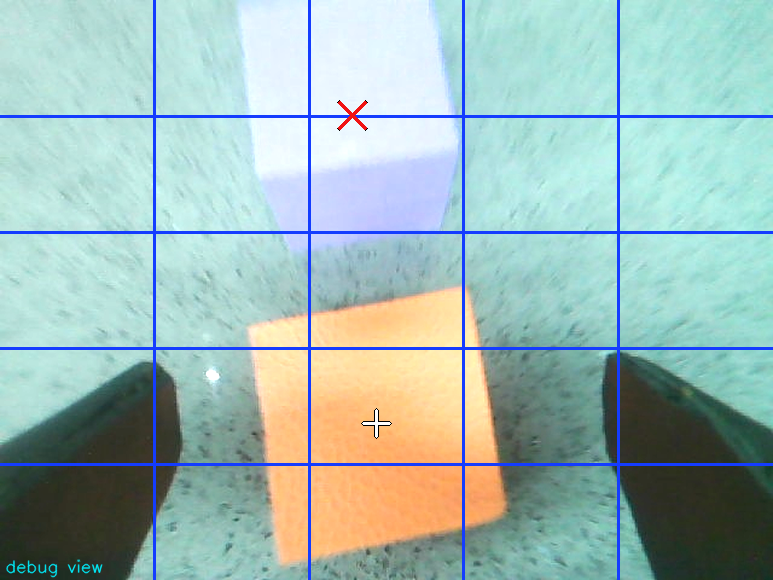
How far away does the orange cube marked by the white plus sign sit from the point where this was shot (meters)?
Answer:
0.152
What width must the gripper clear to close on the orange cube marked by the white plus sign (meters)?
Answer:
0.058
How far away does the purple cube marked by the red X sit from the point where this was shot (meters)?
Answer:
0.183
